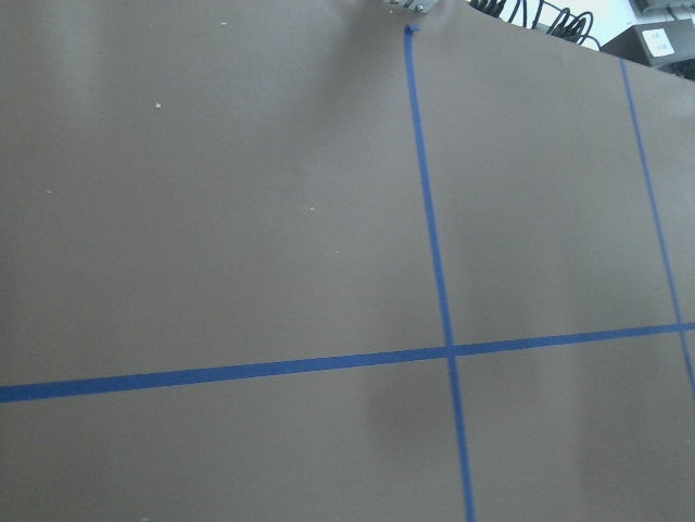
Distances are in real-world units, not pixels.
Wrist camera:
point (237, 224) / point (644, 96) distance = 70.4 centimetres
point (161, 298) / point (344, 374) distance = 16.5 centimetres
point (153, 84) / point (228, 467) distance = 30.5 centimetres
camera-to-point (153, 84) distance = 40.8 centimetres
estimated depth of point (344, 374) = 43.6 centimetres
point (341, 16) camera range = 51.9 centimetres
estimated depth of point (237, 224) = 41.7 centimetres
